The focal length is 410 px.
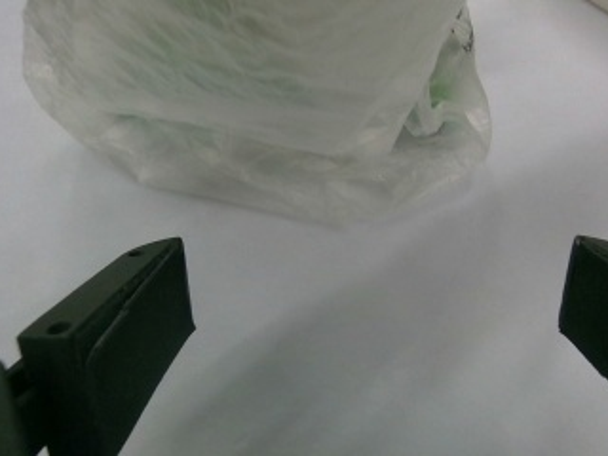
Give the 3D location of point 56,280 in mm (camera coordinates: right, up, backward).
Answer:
(-84, -18, -147)

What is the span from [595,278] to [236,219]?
0.119 m

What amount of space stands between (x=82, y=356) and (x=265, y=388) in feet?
0.253

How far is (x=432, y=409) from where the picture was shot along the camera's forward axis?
129 millimetres

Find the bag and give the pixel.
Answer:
[274, 105]

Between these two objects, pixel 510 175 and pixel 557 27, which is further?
pixel 557 27

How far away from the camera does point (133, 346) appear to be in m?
0.075

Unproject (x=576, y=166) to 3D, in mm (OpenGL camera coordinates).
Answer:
(127, 29, -183)

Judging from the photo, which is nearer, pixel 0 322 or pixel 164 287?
pixel 164 287

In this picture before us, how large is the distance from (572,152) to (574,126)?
0.019 metres

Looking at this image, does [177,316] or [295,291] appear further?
[295,291]

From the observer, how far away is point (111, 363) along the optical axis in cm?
6.9

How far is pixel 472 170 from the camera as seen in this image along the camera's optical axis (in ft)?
0.586

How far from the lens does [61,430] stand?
0.066m

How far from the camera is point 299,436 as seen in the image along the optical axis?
124 mm

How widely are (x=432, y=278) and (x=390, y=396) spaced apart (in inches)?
1.80

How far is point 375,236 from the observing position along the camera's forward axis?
0.160m

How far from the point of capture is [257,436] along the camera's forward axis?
124mm
